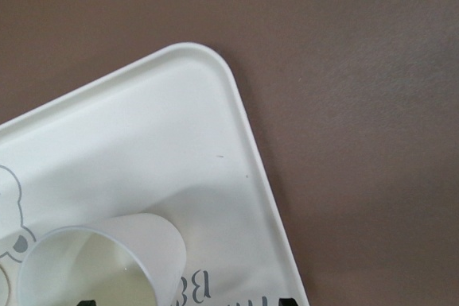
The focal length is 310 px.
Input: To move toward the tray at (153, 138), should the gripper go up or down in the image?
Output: up
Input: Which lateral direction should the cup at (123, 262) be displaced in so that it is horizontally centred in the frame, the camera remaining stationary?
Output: right
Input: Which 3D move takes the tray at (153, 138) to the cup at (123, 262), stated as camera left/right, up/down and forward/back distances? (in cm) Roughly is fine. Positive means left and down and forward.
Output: +2, +9, +1
